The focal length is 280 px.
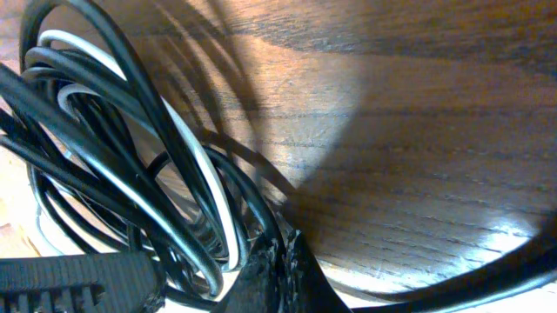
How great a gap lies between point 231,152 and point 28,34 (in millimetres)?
90

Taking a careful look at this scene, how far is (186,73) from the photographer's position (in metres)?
0.087

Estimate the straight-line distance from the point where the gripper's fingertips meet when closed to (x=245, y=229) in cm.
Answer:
1.4

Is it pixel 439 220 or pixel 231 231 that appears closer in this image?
pixel 439 220

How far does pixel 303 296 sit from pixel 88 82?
8.0cm

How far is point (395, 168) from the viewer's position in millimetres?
62

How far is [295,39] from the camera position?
6.2 centimetres

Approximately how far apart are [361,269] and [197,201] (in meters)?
0.053

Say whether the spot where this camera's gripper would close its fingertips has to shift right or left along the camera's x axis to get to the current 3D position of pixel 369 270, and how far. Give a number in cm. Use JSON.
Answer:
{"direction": "right", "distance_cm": 2.7}

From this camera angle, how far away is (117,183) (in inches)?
3.24

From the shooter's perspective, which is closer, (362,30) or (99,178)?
(362,30)

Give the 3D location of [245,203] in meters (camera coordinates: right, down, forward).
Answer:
(-0.010, 0.017, 0.097)

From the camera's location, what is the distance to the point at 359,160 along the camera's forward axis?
6.7cm

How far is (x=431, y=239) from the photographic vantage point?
65 millimetres

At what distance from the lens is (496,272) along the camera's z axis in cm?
6.0

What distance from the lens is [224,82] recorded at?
0.080 meters

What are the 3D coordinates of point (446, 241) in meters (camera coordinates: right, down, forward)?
(0.039, 0.019, 0.063)

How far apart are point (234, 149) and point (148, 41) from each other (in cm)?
4.5

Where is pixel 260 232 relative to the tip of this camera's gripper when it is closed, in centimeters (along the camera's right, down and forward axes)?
(-0.5, -0.8, 0.2)

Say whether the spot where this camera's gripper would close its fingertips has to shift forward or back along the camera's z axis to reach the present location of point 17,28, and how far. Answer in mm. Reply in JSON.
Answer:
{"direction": "forward", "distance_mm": 44}

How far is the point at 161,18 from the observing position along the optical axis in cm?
8.2

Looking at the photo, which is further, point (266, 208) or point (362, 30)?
point (266, 208)

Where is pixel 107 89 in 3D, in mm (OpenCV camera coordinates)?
(-47, -18, 78)

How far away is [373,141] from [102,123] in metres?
0.092
